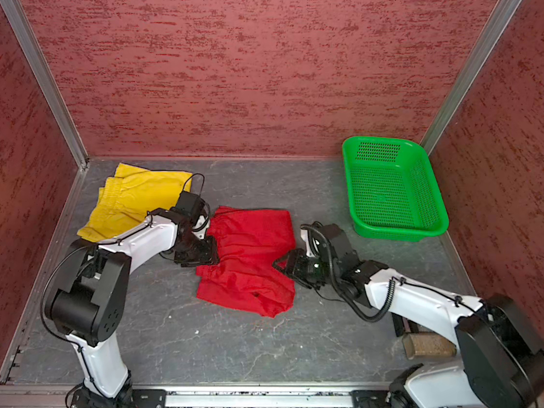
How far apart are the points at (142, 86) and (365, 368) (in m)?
0.952
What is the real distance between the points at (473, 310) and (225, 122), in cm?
85.5
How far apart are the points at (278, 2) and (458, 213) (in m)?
0.806
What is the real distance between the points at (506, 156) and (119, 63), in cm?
104.7
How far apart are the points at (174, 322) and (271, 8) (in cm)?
81.4
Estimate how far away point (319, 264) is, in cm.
75.5
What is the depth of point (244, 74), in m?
1.010
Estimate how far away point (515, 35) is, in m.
0.861
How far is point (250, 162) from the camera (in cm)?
123.4
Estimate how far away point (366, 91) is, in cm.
105.9
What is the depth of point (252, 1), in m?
0.856
